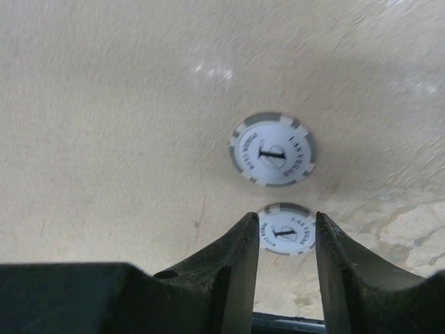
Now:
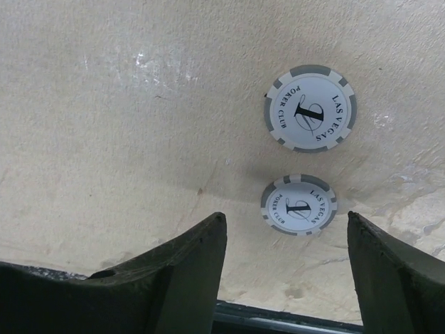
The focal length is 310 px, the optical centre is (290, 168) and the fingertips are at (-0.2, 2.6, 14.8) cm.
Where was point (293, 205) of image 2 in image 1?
[279, 231]
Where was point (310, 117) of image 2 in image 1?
[274, 157]
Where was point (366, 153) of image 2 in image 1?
[337, 181]
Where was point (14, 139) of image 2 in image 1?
[43, 197]
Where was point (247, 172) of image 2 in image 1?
[232, 206]
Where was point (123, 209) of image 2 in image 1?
[138, 242]
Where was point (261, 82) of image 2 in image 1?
[223, 132]
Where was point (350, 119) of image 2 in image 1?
[311, 154]
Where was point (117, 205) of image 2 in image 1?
[133, 240]
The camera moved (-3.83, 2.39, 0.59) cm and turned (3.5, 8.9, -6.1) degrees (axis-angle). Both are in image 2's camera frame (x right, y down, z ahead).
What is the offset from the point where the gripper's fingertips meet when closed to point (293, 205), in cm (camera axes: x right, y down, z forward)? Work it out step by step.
In image 1: (279, 231)
Lens distortion: small
Corrected for the turn = (279, 231) rotated by (-3.5, -8.9, 6.1) degrees = (222, 248)
Disparity in x = 222 - 293 = -71 px
Pixels from centre = 222 - 290 = -68 px
Depth = (focal length * move right - pixels from centre * move ahead) / disparity = (310 * (-3.83) - (-68) * 0.59) / (-71) = (-1187.3 - (-40.12)) / (-71) = -1147.18 / (-71) = 16.2 cm
Right of the camera = (x - centre x) * depth / focal length = (293 - 290) * 16.2 / 310 = 0.2 cm
Down from the camera = (y - centre y) * depth / focal length = (205 - 168) * 16.2 / 310 = 1.9 cm
Offset = (right, down, depth) - fingertips = (0.2, 1.9, 16.2) - (-0.2, 2.6, 14.8) = (0.4, -0.7, 1.4) cm
If I closed now, would that point be between the fingertips? maybe
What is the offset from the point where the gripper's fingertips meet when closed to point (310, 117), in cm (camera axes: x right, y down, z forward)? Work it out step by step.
In image 1: (274, 157)
Lens distortion: small
Corrected for the turn = (274, 157) rotated by (-3.5, -8.9, 6.1) degrees = (225, 172)
Disparity in x = 225 - 310 = -85 px
Pixels from centre = 225 - 290 = -65 px
Depth = (focal length * move right - pixels from centre * move ahead) / disparity = (310 * (-3.83) - (-65) * 0.59) / (-85) = (-1187.3 - (-38.35)) / (-85) = -1148.95 / (-85) = 13.5 cm
Right of the camera = (x - centre x) * depth / focal length = (310 - 290) * 13.5 / 310 = 0.9 cm
Down from the camera = (y - centre y) * depth / focal length = (117 - 168) * 13.5 / 310 = -2.2 cm
Offset = (right, down, depth) - fingertips = (0.9, -2.2, 13.5) - (-0.2, 2.6, 14.8) = (1.1, -4.8, -1.3) cm
If I closed now, would that point be between the fingertips? no
